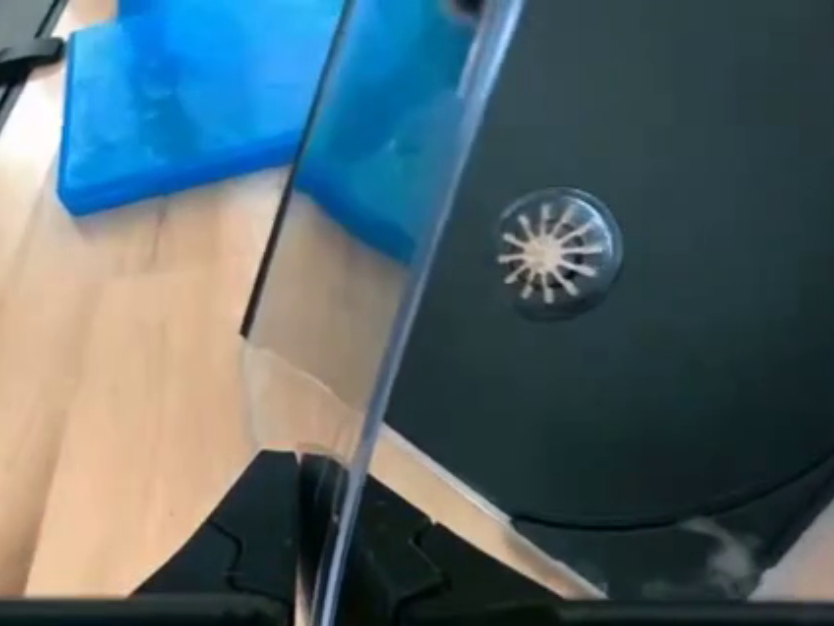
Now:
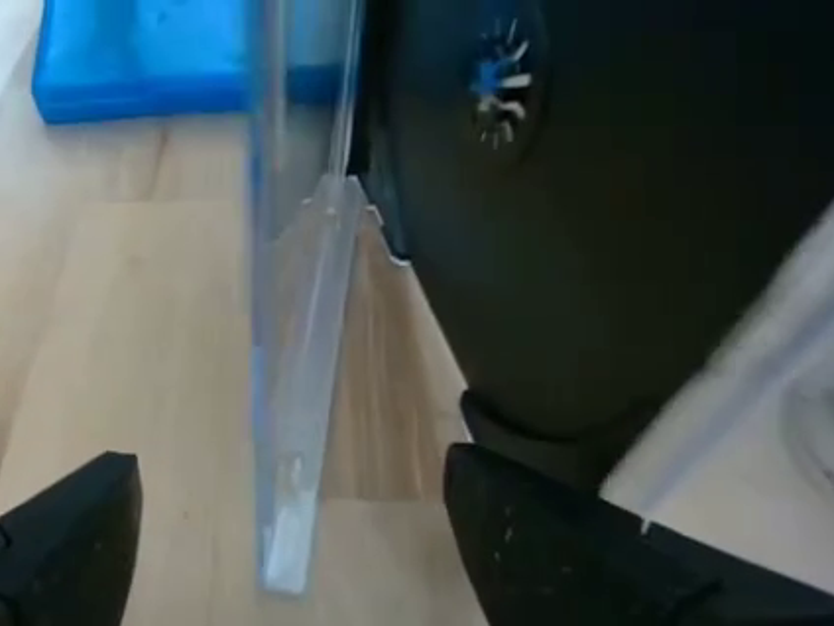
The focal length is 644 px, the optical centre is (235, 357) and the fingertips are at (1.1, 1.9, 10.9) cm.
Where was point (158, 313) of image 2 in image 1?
[157, 364]
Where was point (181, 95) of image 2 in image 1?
[175, 177]
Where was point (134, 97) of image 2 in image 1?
[139, 186]
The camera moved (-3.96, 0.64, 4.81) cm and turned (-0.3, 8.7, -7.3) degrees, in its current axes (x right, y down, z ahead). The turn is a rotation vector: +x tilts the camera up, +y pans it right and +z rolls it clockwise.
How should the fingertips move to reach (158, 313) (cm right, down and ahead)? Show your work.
Same point in image 1: (157, 364)
Lens distortion: small
Corrected for the turn = (157, 364) rotated by (0.3, -8.7, 7.3) degrees = (55, 344)
Parallax in x = 55 - 158 = -103 px
Pixels from centre = 55 - 235 = -180 px
Depth = (focal length * move right - pixels from centre * move ahead) / parallax = (644 * (-3.96) - (-180) * 4.81) / (-103) = (-2550.24 - (-865.8)) / (-103) = -1684.44 / (-103) = 16.4 cm
Right of the camera = (x - centre x) * depth / focal length = (158 - 235) * 16.4 / 644 = -2.0 cm
Down from the camera = (y - centre y) * depth / focal length = (313 - 357) * 16.4 / 644 = -1.1 cm
From the fingertips = (right, down, depth) - fingertips = (-2.0, -1.1, 16.4) - (1.1, 1.9, 10.9) = (-3.1, -3.0, 5.5) cm
Is that point where the fingertips would close? no
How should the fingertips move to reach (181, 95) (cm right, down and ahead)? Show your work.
Same point in image 1: (175, 177)
Lens distortion: small
Corrected for the turn = (175, 177) rotated by (0.3, -8.7, 7.3) degrees = (99, 156)
Parallax in x = 99 - 181 = -82 px
Pixels from centre = 99 - 235 = -136 px
Depth = (focal length * move right - pixels from centre * move ahead) / parallax = (644 * (-3.96) - (-136) * 4.81) / (-82) = (-2550.24 - (-654.16)) / (-82) = -1896.08 / (-82) = 23.1 cm
Right of the camera = (x - centre x) * depth / focal length = (181 - 235) * 23.1 / 644 = -1.9 cm
Down from the camera = (y - centre y) * depth / focal length = (95 - 357) * 23.1 / 644 = -9.4 cm
From the fingertips = (right, down, depth) - fingertips = (-1.9, -9.4, 23.1) - (1.1, 1.9, 10.9) = (-3.0, -11.3, 12.2) cm
Is that point where the fingertips would close? no
